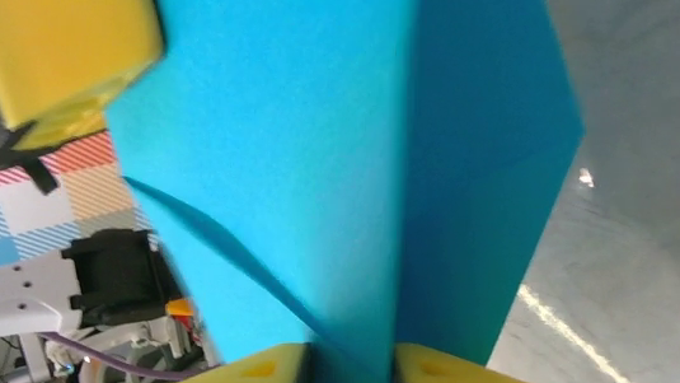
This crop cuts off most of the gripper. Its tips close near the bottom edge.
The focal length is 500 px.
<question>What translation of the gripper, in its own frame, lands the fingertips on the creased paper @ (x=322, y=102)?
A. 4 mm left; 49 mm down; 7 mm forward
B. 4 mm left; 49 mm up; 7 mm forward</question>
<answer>B</answer>
